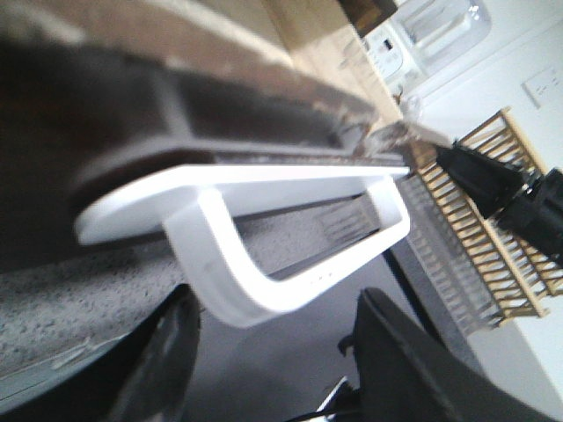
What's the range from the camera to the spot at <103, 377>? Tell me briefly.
Roughly 71 mm.

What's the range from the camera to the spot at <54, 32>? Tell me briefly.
Roughly 39 mm.

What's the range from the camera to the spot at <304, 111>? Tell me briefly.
Roughly 85 mm.

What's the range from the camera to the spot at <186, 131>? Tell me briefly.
Roughly 68 mm.

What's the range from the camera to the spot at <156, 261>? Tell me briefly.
Roughly 284 mm.

